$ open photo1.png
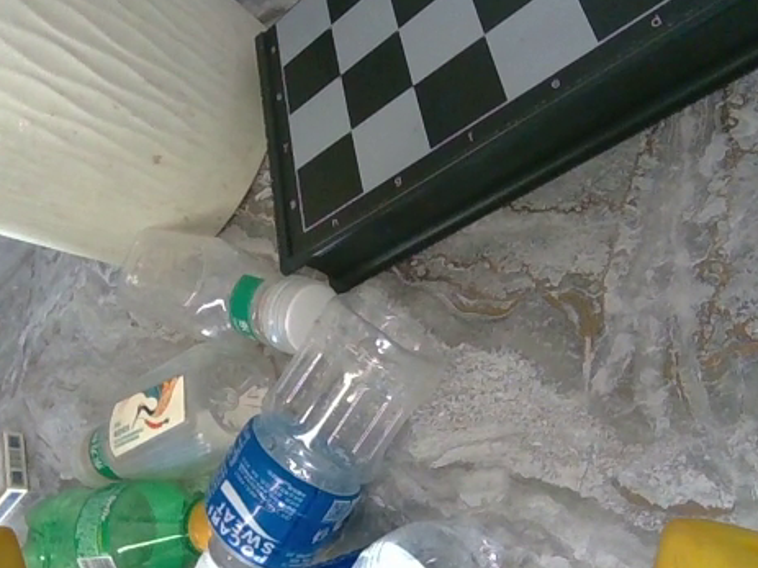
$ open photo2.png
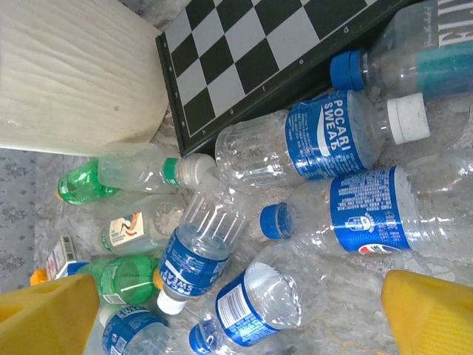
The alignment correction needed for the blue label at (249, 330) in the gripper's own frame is 0.3 in to the right and 5.3 in down.
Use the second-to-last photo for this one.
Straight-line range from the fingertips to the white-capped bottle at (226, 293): 10.5 in.
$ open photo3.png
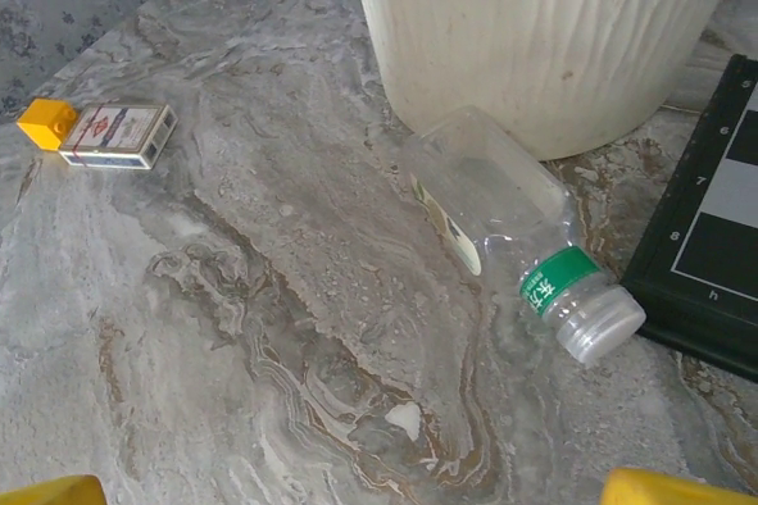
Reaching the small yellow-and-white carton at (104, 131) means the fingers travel 8.3 in to the left, 1.1 in up and 15.2 in forward.
